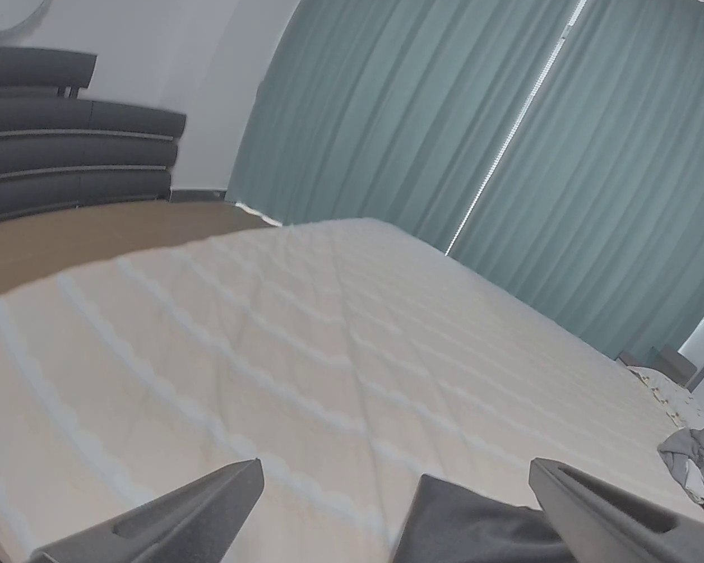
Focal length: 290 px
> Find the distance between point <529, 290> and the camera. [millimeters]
1498mm
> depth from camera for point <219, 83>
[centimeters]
159.0cm
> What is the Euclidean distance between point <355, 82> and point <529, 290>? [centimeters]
164.0cm
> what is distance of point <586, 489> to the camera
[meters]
0.049m
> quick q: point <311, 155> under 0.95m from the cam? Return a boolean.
False
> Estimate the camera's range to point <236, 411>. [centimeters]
21.7cm
